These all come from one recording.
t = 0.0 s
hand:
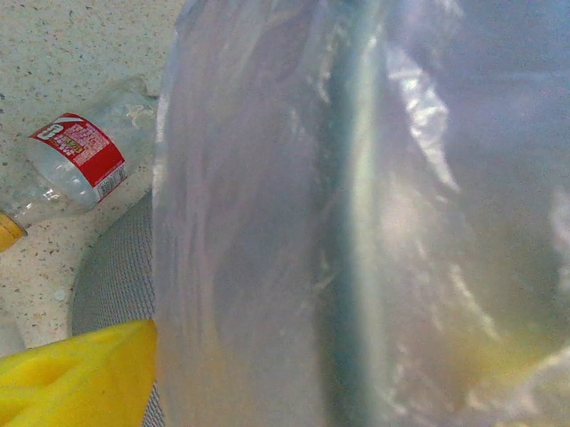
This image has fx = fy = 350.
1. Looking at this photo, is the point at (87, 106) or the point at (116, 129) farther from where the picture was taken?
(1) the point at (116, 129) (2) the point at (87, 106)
2
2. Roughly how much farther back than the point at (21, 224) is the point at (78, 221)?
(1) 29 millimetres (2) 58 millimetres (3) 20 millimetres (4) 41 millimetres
2
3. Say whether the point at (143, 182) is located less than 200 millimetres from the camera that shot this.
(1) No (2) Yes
1
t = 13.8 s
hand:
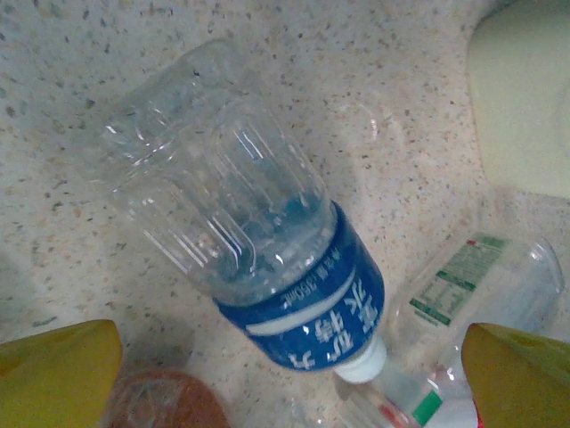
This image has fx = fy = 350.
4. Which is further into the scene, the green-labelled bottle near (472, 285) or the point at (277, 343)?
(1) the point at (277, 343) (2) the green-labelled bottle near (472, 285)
2
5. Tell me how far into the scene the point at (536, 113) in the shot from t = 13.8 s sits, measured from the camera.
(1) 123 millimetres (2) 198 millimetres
2
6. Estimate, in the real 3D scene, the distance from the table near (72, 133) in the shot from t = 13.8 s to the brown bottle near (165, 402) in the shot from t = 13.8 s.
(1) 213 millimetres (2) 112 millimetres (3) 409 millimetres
2
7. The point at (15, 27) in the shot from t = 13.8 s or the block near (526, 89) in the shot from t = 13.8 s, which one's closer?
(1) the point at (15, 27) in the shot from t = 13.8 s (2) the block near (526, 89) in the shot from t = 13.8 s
1
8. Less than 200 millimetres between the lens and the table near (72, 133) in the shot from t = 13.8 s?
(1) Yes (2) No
1
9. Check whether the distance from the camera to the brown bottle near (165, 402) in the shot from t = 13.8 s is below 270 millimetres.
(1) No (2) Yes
2
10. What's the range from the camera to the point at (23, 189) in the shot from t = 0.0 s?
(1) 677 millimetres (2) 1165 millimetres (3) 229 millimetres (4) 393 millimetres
3
